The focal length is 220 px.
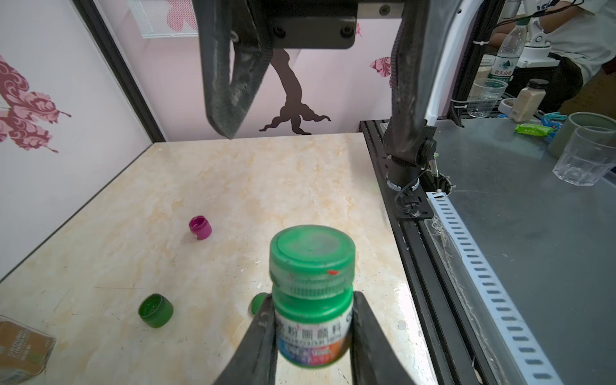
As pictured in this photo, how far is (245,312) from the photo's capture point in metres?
0.315

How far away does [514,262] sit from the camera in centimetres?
34.3

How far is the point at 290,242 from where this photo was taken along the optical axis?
87mm

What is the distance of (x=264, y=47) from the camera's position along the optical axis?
0.128 metres

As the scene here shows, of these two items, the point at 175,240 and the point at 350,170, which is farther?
the point at 350,170

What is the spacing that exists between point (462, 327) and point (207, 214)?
478 millimetres

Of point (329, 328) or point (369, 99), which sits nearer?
point (329, 328)

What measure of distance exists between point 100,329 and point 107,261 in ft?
0.418

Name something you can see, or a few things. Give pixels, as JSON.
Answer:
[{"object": "loose green cap", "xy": [258, 303]}]

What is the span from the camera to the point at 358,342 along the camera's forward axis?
0.251 ft

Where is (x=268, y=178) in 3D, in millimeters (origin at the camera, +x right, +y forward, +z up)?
(-108, 550, 14)

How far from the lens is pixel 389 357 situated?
0.063m

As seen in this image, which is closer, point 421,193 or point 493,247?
point 493,247

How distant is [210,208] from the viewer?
48.4cm

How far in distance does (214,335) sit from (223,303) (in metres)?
0.039

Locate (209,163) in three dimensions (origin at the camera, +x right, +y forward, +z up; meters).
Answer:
(-0.293, 0.625, 0.057)

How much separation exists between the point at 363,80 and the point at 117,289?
2.473 ft

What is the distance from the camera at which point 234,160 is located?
627 mm
